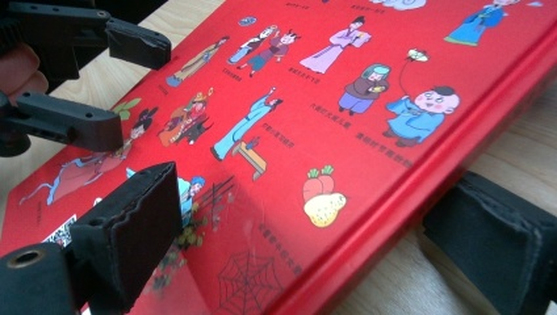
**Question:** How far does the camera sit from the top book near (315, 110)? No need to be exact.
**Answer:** 9 centimetres.

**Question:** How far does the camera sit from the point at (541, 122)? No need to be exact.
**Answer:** 11 centimetres.

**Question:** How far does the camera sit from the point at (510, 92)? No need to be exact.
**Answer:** 7 centimetres.

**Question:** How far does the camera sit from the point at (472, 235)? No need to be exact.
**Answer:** 7 centimetres.

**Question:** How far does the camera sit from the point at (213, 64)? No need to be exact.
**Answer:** 15 centimetres.

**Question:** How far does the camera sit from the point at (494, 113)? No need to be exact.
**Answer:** 7 centimetres.

